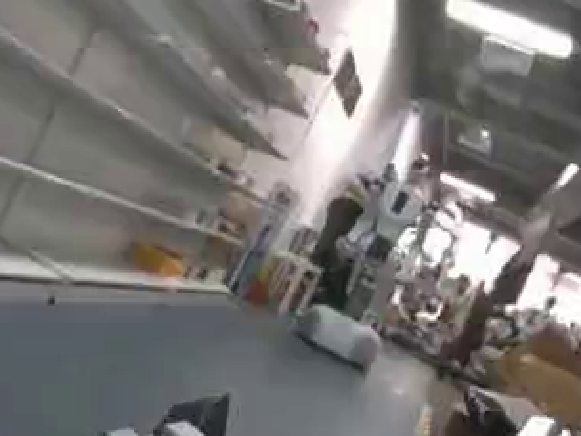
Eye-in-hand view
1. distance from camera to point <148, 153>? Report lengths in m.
3.175 meters or so.
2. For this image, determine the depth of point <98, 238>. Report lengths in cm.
About 304.5 centimeters.
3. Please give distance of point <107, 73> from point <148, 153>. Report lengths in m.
Just about 0.579 meters.
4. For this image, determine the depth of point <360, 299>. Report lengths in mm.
Roughly 5014 millimeters.
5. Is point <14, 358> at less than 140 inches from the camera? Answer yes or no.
Yes.
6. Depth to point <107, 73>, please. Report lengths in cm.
Approximately 266.8 centimeters.
